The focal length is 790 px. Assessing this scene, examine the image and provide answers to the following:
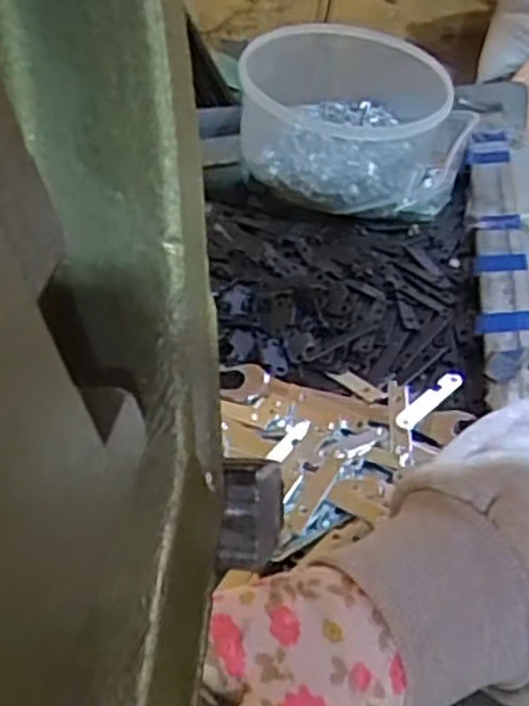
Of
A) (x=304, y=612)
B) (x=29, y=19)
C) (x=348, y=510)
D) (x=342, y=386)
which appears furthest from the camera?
(x=342, y=386)

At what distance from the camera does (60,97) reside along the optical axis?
14.3 cm

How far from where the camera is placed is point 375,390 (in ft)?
1.444

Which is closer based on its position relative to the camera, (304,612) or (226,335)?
(304,612)

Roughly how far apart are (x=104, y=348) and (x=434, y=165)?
0.507 metres

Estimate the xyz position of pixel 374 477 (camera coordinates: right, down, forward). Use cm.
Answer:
(5.5, 6.2, 39.8)

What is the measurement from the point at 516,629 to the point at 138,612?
16.4cm

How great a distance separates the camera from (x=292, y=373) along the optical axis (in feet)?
1.528

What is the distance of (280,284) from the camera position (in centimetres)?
52.2

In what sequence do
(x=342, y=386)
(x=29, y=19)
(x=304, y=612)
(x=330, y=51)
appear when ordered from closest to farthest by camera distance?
(x=29, y=19), (x=304, y=612), (x=342, y=386), (x=330, y=51)

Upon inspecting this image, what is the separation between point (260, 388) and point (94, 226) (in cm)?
31.7

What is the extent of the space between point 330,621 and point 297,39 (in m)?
0.484

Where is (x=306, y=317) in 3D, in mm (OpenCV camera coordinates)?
(26, -22, 493)

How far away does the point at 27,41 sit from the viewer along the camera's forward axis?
14.1 centimetres

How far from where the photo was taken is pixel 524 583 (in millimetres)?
264

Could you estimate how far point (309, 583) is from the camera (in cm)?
26.0

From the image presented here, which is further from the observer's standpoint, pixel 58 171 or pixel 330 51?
pixel 330 51

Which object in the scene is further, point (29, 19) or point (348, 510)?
point (348, 510)

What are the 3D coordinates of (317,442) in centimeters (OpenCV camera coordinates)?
(2.7, 4.6, 41.1)

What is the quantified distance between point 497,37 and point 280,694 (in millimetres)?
2351

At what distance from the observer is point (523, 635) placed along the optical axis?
266mm

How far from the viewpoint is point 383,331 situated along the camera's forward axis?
476mm

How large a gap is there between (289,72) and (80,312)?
54.9 cm
